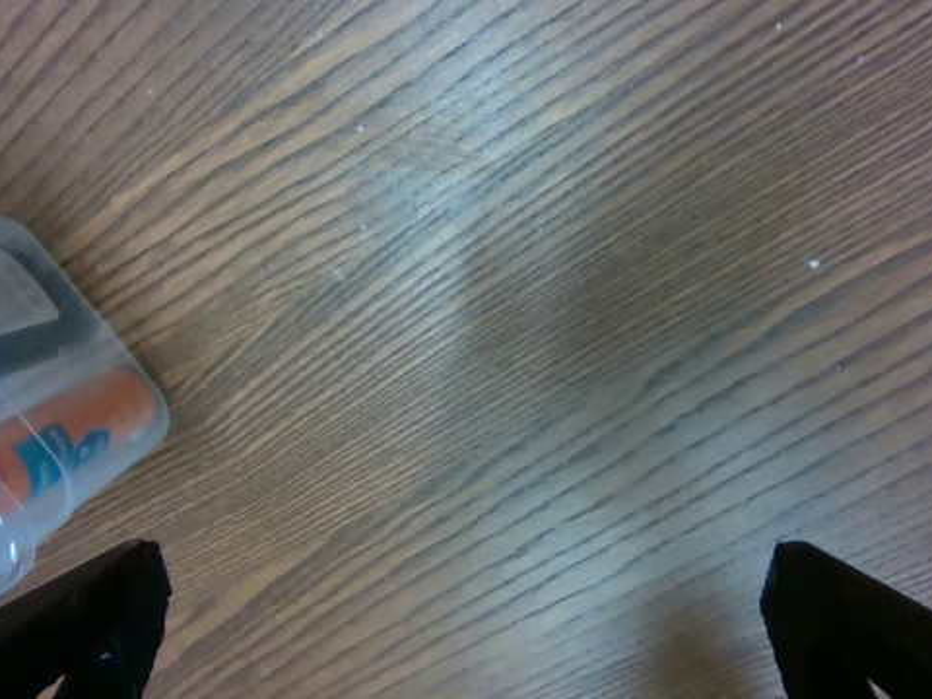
(1) The gripper must shift which way to line up with the container near (2, 404), left or right?
A) right
B) left
Solution: B
(2) Find the distance between the container near (2, 404) and the camera.
A) 201 mm
B) 339 mm
Solution: A
